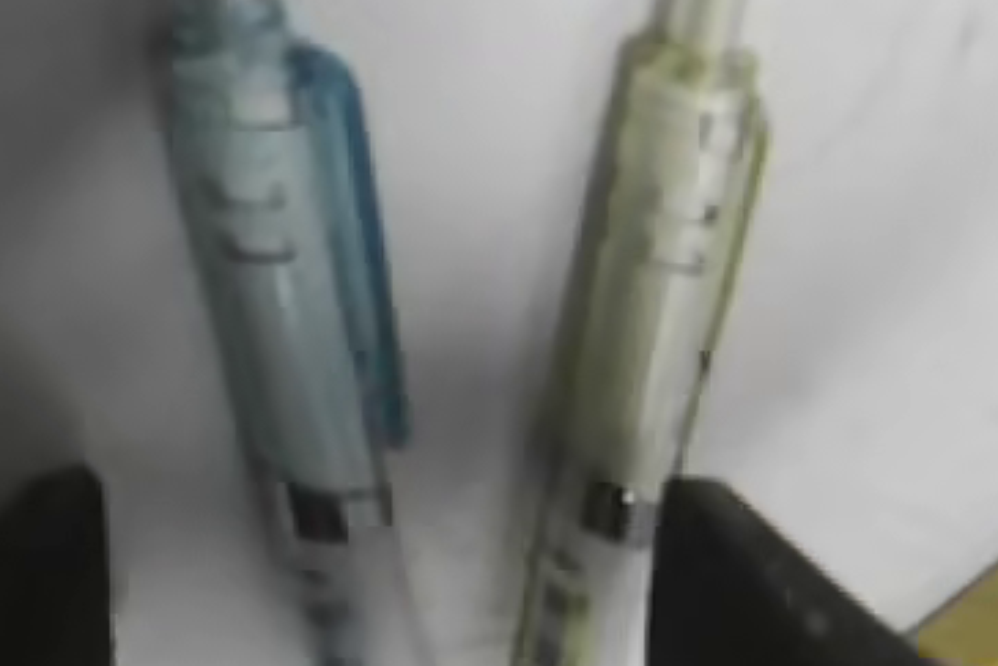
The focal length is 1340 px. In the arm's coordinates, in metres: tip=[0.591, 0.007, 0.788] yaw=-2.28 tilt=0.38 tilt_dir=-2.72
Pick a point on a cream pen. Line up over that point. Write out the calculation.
Cream pen: at (640, 401)
Spot straight below the gripper: (367, 552)
Error right in the image ≈ 0.026 m
Error up in the image ≈ 0.011 m
Image right, in the arm's axes = (cos(yaw), sin(yaw)) = (cos(-2.28), sin(-2.28)) = (-0.651, -0.759)
Image up, in the arm's axes = (-sin(yaw), cos(yaw)) = (0.759, -0.651)
Move = error right × image right + error up × image up = 0.026 × (-0.651, -0.759) + 0.011 × (0.759, -0.651) = (-0.009, -0.027) m
Goal = tip + move = (0.591, 0.007) + (-0.009, -0.027) = (0.582, -0.020) m
Length of the move = √((-0.009)² + (-0.027)²) = 0.028 m
Lined up before moving (within 0.02 m)? 0.028 ≥ 0.02, so no
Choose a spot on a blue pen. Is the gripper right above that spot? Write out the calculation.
Blue pen: at (291, 431)
Spot straight below the gripper: (367, 552)
Error right in the image ≈ -0.007 m
Error up in the image ≈ 0.014 m
Image right, in the arm's axes = (cos(yaw), sin(yaw)) = (cos(-2.28), sin(-2.28)) = (-0.651, -0.759)
Image up, in the arm's axes = (-sin(yaw), cos(yaw)) = (0.759, -0.651)
Move = error right × image right + error up × image up = -0.007 × (-0.651, -0.759) + 0.014 × (0.759, -0.651) = (0.015, -0.004) m
Goal = tip + move = (0.591, 0.007) + (0.015, -0.004) = (0.606, 0.003) m
Length of the move = √(0.015² + (-0.004)²) = 0.016 m
Lined up (within 0.02 m)? 0.016 < 0.02, so yes
